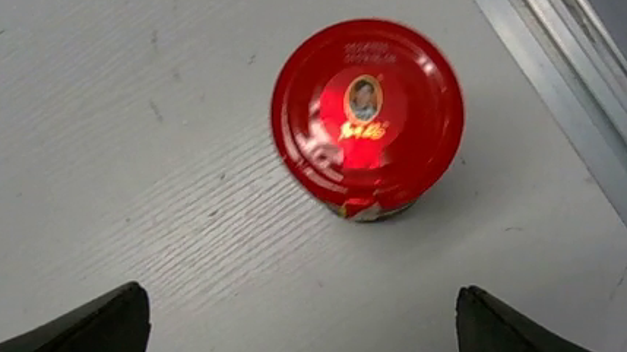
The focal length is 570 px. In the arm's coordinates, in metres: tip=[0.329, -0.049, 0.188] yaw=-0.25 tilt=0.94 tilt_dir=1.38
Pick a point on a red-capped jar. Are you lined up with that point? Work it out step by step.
Red-capped jar: pixel (366, 105)
Spot straight below the gripper: (344, 280)
Gap right in the image: about 0.015 m
Gap up in the image: about 0.061 m
Image right, in the arm's axes = (cos(yaw), sin(yaw)) = (cos(-0.25), sin(-0.25)) = (0.969, -0.247)
Image up, in the arm's axes = (-sin(yaw), cos(yaw)) = (0.247, 0.969)
Move = gap right * image right + gap up * image up = 0.015 * (0.969, -0.247) + 0.061 * (0.247, 0.969) = (0.030, 0.055) m
New position = tip + move = (0.329, -0.049) + (0.030, 0.055) = (0.359, 0.006) m
Distance to move = sqrt(0.030^2 + 0.055^2) = 0.063 m
Lined up (within 0.02 m)? 0.063 >= 0.02, so no
